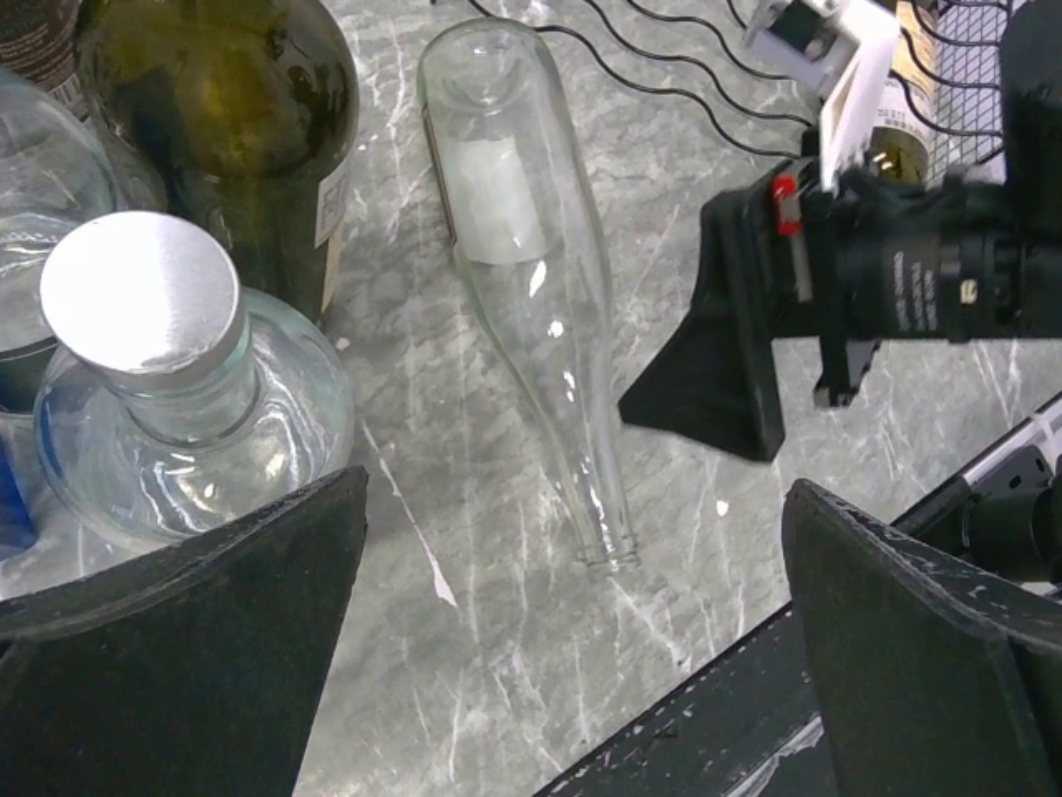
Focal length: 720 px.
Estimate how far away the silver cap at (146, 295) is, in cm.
13.6
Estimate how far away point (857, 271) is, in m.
0.259
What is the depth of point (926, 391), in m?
0.549
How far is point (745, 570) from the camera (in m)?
0.447
